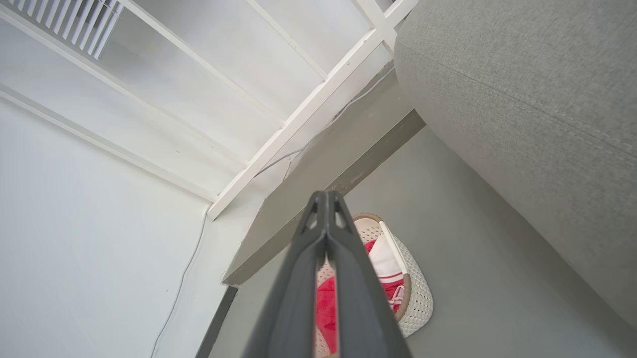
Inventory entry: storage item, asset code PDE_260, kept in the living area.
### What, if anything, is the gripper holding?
The gripper doesn't appear to be holding anything.

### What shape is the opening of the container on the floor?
Its opening is rounded, like an oval.

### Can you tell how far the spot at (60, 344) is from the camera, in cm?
65.7 centimeters

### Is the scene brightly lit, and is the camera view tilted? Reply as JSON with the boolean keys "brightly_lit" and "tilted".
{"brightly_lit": true, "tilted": true}

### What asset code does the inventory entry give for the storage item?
PDE_260

